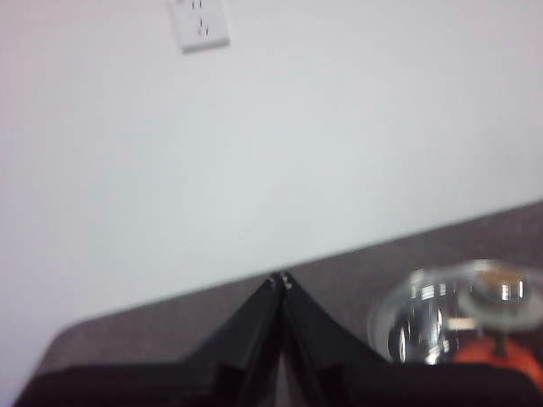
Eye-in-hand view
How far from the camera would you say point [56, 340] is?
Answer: 772 mm
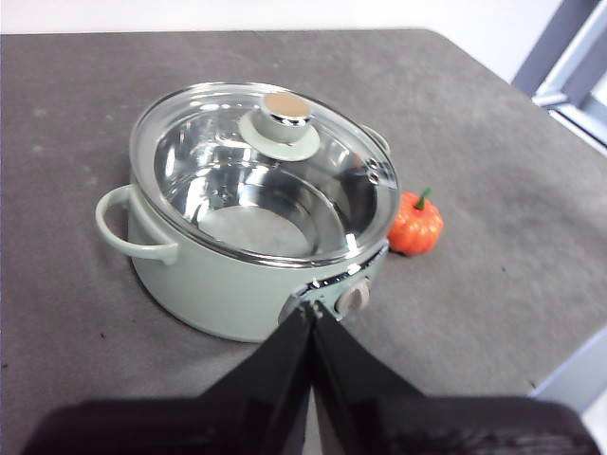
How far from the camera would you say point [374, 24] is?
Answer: 1064 mm
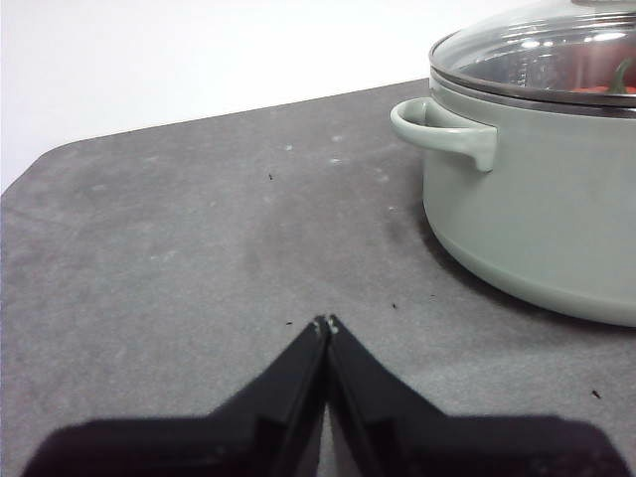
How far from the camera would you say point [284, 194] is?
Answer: 474 mm
